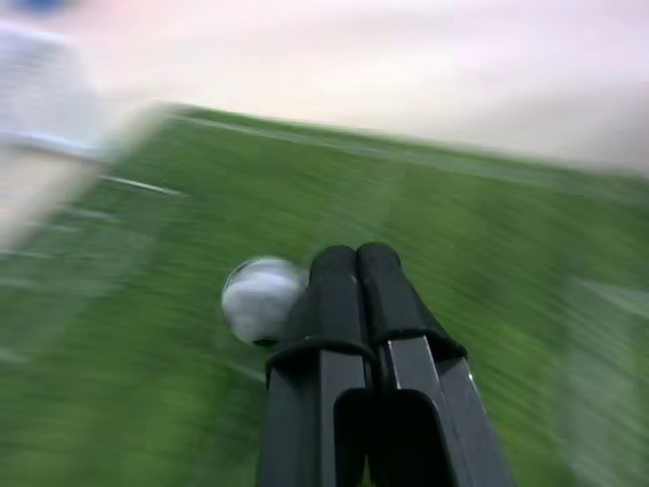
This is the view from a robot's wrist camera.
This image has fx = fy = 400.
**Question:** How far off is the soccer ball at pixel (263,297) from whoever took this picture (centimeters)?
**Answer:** approx. 9.4 cm

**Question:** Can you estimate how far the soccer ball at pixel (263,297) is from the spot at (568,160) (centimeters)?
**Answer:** approx. 14.0 cm

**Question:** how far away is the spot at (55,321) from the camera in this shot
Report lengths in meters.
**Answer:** approx. 0.130 m

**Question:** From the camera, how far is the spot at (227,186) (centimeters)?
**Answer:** approx. 17.0 cm

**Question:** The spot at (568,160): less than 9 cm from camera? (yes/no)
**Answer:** no

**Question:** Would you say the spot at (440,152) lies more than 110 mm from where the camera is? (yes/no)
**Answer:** yes

